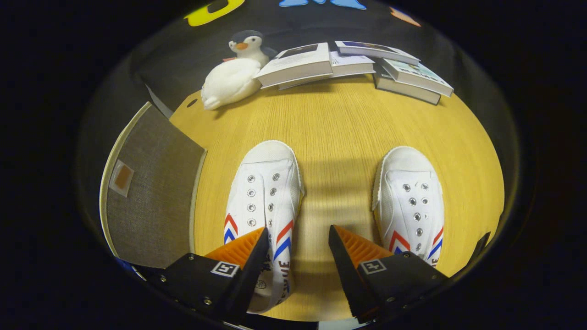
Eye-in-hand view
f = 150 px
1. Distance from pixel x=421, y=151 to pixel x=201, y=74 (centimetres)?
93.0
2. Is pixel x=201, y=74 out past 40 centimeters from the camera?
Yes.
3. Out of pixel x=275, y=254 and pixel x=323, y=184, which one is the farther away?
pixel x=323, y=184
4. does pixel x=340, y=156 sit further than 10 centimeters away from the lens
Yes.
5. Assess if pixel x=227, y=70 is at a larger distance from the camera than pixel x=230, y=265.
Yes.
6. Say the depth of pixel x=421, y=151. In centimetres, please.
18.1
